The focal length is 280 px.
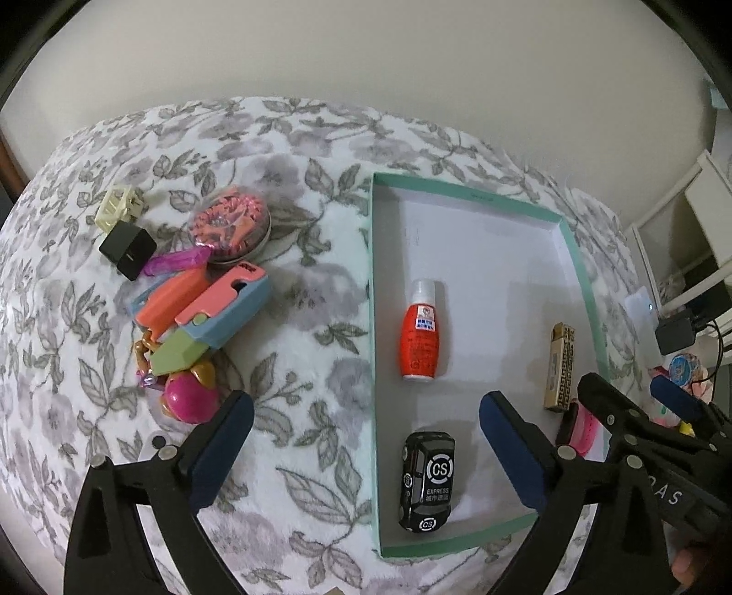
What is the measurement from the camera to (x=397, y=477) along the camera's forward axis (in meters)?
0.168

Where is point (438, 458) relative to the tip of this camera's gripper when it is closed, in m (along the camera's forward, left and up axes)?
(0.019, -0.045, -0.052)

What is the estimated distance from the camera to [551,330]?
22.7 centimetres

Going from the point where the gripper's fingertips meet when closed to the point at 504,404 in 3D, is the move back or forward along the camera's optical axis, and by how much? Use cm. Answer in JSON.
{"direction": "back", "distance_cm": 3.6}

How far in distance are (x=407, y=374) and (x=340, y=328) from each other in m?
0.059

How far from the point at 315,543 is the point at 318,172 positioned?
12.43 inches

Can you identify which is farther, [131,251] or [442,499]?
[131,251]

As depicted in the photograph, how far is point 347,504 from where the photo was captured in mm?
158

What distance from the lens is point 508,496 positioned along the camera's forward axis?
0.169 m

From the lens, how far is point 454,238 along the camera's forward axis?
24.5 centimetres

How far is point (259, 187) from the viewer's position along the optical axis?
23.7cm

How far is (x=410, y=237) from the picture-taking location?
23.7 centimetres

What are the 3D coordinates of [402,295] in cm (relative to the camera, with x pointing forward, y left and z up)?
(21.6, -2.9, 1.4)

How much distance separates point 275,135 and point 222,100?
0.170 metres

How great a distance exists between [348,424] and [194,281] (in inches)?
5.72

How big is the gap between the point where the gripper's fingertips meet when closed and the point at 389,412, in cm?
6.4

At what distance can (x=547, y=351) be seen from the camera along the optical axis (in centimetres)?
21.8

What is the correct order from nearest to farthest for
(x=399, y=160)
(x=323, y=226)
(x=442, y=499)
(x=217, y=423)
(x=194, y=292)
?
(x=217, y=423)
(x=442, y=499)
(x=194, y=292)
(x=323, y=226)
(x=399, y=160)

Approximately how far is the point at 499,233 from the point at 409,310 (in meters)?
0.146

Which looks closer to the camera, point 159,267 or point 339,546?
point 339,546

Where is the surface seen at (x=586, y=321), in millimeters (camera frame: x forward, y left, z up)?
(224, -229, -8)

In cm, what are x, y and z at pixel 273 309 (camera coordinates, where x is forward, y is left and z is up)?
(20.0, 6.7, 0.4)

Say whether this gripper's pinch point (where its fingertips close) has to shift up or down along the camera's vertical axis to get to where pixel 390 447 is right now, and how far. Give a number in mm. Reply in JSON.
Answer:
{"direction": "down", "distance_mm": 55}

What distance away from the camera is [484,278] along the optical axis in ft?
0.768

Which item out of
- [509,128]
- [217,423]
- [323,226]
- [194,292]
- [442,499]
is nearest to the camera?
[217,423]

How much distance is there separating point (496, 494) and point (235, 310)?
233mm

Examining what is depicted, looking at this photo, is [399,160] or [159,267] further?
[399,160]
